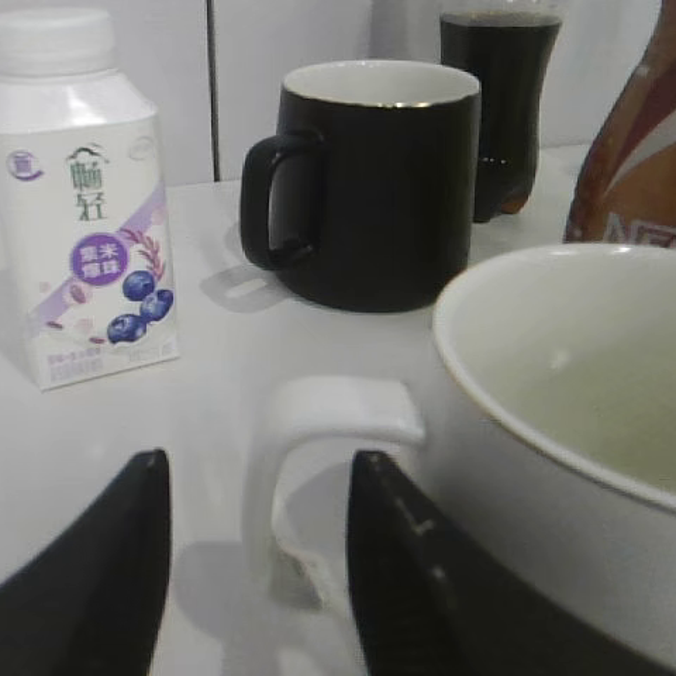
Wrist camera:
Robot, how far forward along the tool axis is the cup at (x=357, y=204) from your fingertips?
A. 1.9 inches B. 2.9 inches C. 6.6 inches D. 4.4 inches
C
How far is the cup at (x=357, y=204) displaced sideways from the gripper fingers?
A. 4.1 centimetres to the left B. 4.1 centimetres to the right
B
